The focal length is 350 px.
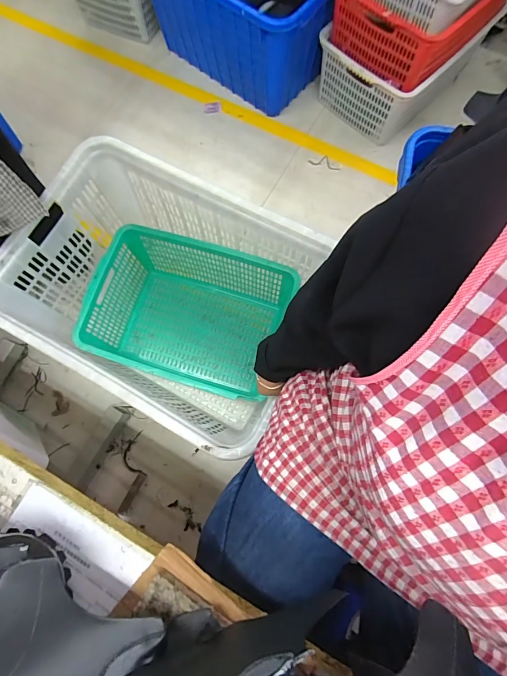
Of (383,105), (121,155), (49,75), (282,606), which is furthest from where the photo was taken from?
(49,75)

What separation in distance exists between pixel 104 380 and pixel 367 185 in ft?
3.854

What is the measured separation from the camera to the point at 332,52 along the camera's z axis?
124.5cm

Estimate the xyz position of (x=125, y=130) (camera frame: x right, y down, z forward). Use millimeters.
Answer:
(-523, -832, 1416)

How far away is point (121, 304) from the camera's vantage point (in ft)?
3.844

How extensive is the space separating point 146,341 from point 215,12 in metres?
1.106

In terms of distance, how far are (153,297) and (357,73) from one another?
3.420 ft

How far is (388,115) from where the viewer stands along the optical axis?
51.16 inches

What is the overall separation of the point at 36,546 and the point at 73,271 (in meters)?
0.921

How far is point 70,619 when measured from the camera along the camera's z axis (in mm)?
296

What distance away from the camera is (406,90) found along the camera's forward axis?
121.1 cm

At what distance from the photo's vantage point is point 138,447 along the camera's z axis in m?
1.117

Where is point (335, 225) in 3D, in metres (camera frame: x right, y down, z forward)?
(0.292, -0.402, 1.297)

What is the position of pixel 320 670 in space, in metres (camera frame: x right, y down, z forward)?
(0.071, 0.353, 0.360)

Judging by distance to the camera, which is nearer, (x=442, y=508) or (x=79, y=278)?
(x=442, y=508)

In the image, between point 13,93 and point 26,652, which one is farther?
point 13,93

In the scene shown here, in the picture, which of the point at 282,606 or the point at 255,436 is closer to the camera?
the point at 282,606

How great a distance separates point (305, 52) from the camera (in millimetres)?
1252

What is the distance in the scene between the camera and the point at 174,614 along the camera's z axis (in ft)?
1.153

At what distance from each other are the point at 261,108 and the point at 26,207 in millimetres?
1093

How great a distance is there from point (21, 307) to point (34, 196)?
1.164 feet

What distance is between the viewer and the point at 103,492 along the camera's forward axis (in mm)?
1100

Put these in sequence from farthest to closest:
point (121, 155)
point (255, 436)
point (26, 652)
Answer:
point (121, 155) → point (255, 436) → point (26, 652)
